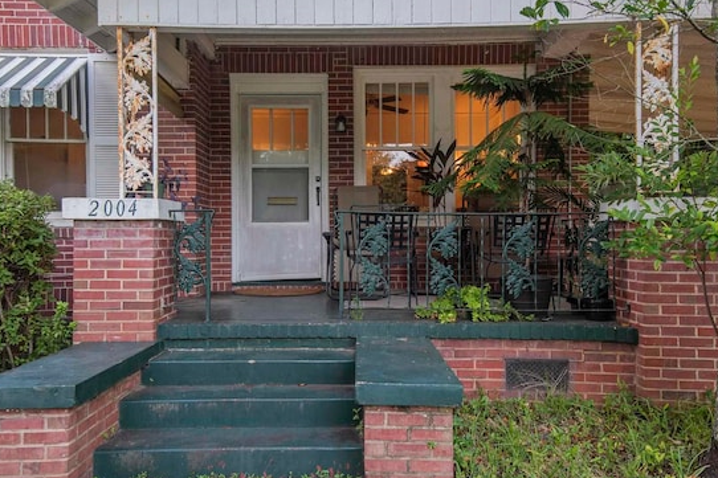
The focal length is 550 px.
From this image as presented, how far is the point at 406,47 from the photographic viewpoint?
613 cm

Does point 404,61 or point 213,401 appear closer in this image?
point 213,401

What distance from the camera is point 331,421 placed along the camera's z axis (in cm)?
321

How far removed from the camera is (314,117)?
6.24m

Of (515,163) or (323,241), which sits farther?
(323,241)

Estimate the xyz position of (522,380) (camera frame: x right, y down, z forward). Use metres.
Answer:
(1.11, 0.96, 3.75)

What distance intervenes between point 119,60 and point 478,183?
2.70m

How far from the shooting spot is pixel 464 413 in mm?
3447

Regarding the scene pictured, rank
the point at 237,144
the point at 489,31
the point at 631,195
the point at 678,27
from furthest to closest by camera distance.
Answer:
1. the point at 237,144
2. the point at 489,31
3. the point at 678,27
4. the point at 631,195

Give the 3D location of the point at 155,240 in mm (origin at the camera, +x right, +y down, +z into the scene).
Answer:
(-1376, 9, 3656)

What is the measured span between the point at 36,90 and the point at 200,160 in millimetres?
1680

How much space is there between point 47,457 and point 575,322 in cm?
328

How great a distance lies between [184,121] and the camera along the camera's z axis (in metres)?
5.50

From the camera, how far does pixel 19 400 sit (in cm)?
257

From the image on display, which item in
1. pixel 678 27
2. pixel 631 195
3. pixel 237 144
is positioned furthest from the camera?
pixel 237 144

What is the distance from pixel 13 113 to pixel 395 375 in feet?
15.7

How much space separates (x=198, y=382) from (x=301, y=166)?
329cm

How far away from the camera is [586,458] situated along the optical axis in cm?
285

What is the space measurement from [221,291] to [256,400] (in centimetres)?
283

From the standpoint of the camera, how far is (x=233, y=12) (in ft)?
12.4

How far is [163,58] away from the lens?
4602 mm

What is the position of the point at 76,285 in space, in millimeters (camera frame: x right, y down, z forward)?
(-1897, 311, 3603)

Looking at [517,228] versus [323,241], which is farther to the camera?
[323,241]
